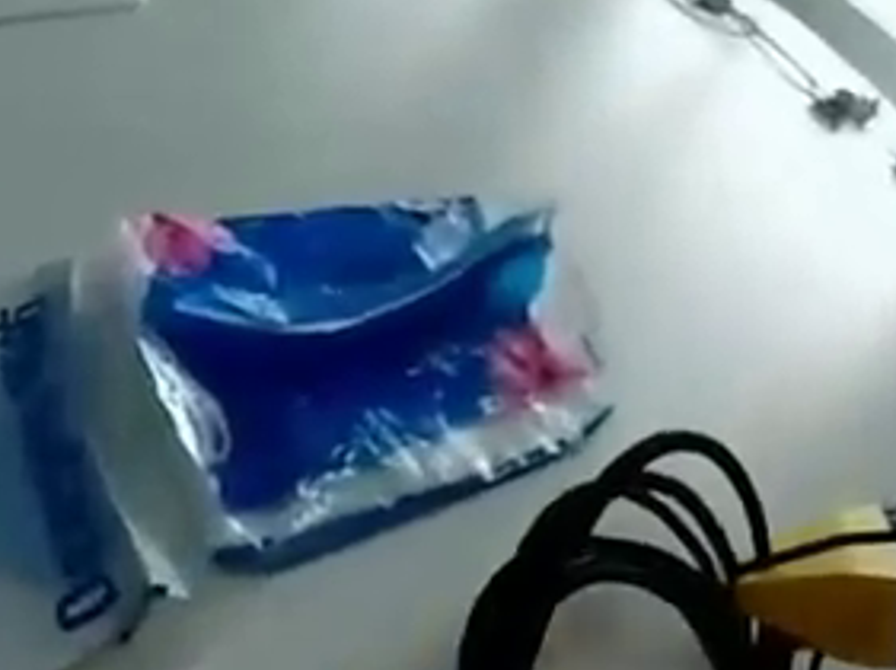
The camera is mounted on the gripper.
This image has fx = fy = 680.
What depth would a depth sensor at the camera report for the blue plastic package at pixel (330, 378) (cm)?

17.5cm.

